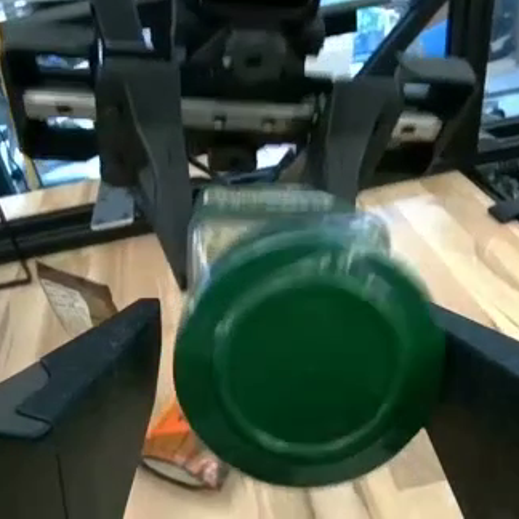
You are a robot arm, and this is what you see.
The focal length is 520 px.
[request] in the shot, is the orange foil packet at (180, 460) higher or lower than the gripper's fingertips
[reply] In the shot, the orange foil packet at (180, 460) appears lower than the gripper's fingertips.
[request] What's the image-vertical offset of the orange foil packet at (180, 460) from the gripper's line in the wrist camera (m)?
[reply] Around 0.202 metres down, I think.
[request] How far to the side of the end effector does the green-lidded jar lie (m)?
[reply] It's 0.004 metres to the right.
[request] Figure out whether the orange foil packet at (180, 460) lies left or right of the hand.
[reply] Easy: left.
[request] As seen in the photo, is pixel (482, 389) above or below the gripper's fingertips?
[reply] Pixel (482, 389) appears below the gripper's fingertips in the photo.
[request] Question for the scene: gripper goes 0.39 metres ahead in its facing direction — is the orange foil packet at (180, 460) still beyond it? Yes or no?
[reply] no
